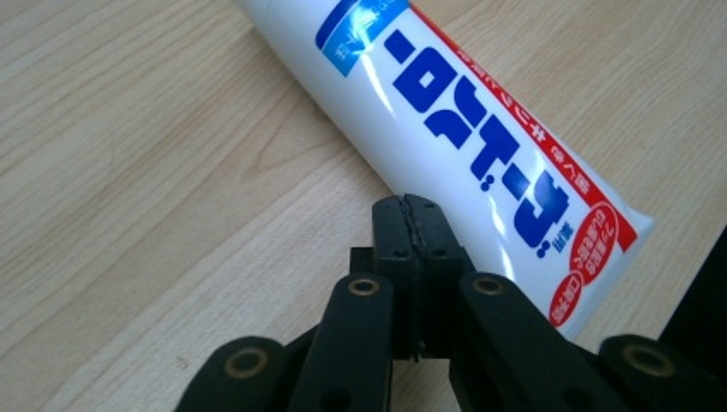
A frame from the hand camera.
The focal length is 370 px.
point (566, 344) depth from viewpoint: 2.2 in.
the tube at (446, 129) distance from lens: 4.1 in.
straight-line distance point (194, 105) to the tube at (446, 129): 3.5 in.
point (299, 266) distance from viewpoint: 4.5 in.
